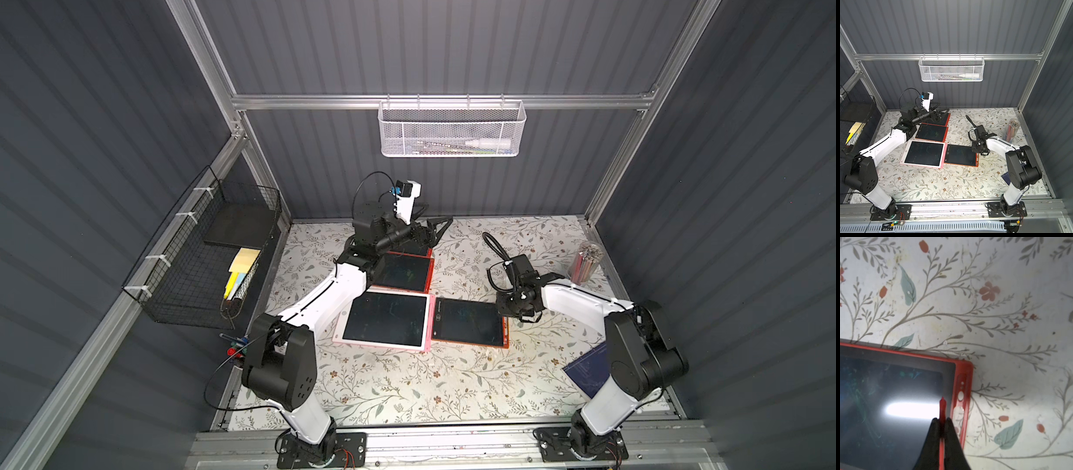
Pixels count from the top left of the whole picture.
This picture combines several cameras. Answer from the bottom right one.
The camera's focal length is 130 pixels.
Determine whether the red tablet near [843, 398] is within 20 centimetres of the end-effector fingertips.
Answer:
Yes
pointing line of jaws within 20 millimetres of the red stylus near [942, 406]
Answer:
Yes
